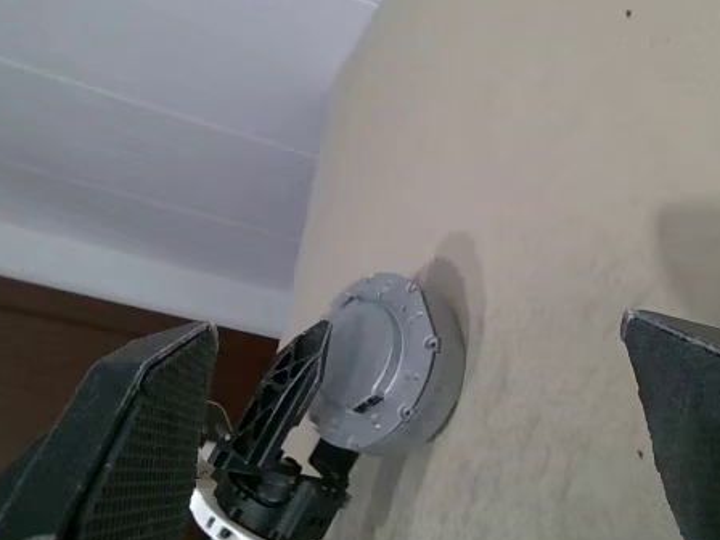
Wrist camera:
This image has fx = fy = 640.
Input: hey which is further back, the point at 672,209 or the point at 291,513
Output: The point at 291,513
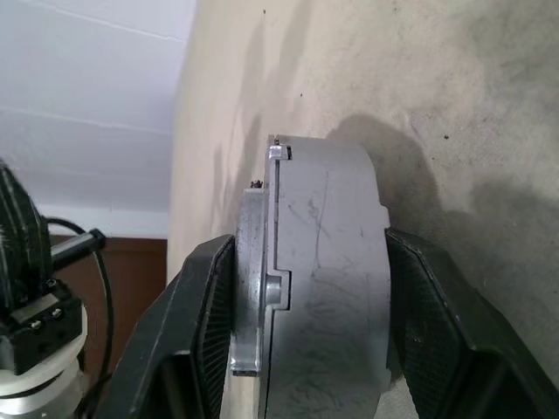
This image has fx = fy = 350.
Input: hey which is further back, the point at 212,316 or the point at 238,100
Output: The point at 238,100
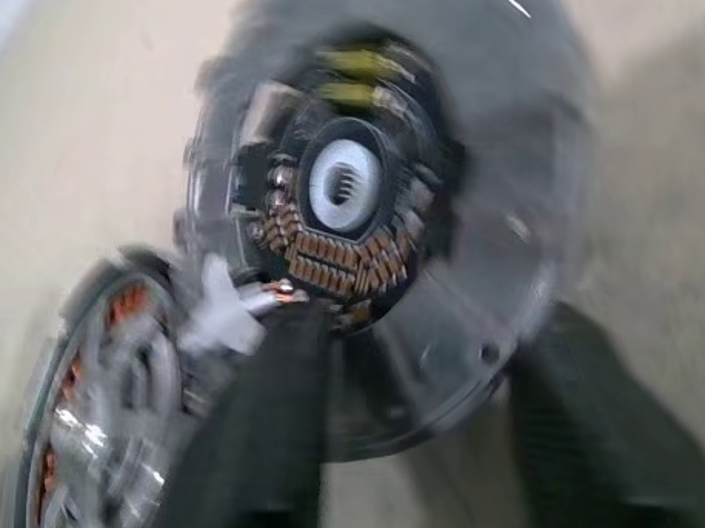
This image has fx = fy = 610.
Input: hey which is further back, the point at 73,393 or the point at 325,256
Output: The point at 73,393
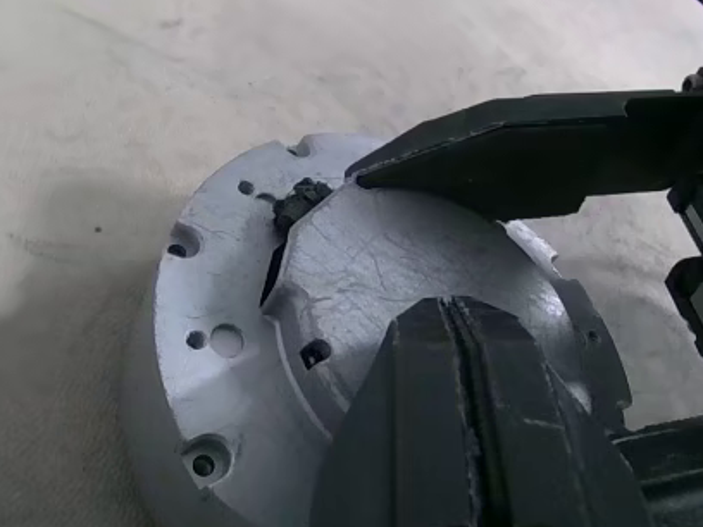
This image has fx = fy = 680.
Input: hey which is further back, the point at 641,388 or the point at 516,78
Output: The point at 516,78
